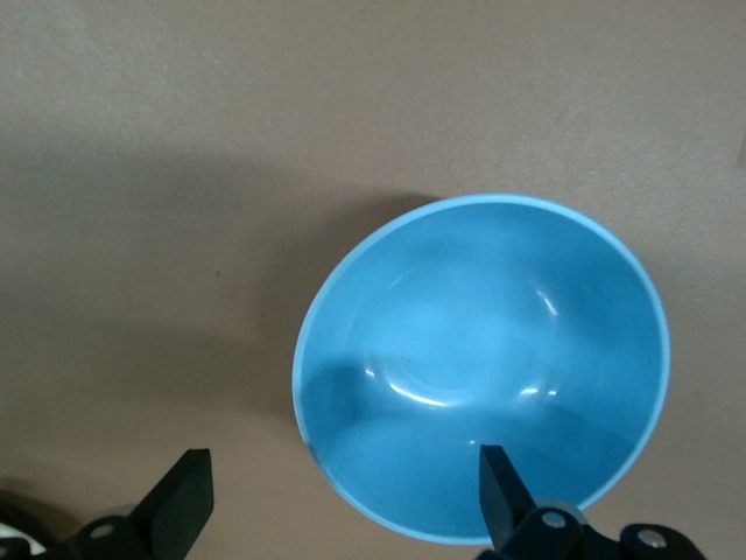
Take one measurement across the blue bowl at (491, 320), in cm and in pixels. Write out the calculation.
Real size ≈ 13.2 cm
Edges: (300, 430), (658, 301)
Size in the image = √((658 - 300)² + (430 - 301)²) = 381 px
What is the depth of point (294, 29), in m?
0.179
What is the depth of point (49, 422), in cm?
21.4
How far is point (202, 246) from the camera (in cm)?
19.8
